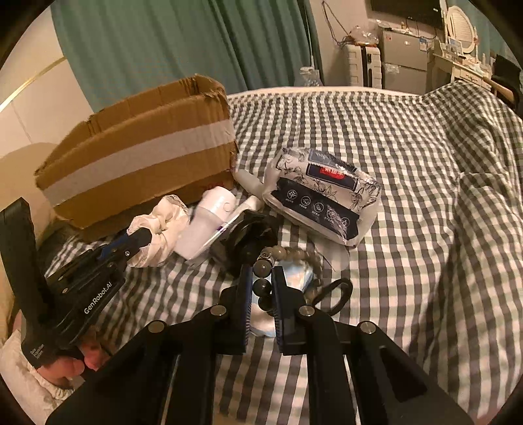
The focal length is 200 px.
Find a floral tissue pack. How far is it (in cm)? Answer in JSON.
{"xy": [323, 195], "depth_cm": 19.6}
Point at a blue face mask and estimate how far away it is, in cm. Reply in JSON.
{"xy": [299, 276], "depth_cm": 16.4}
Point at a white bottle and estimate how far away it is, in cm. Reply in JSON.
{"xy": [212, 225], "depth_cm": 22.8}
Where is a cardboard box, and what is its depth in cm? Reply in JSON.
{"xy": [137, 153], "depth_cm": 18.0}
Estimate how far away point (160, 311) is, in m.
0.197
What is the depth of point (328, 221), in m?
0.192
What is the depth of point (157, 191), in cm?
22.4
